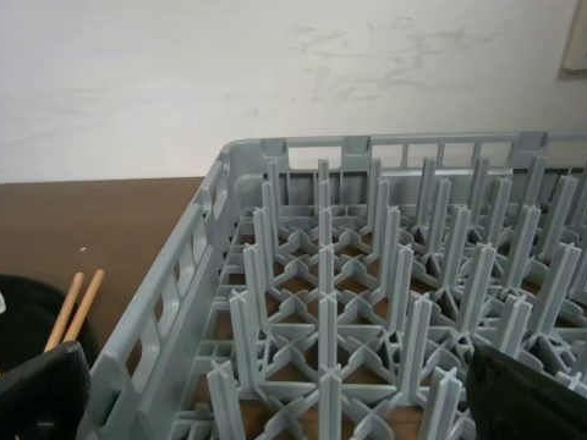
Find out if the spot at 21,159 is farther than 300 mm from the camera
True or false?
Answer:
true
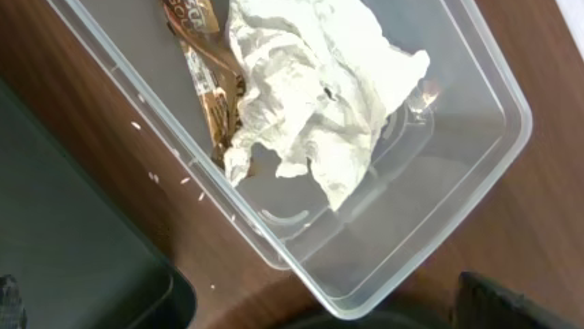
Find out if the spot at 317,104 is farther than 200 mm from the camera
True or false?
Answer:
true
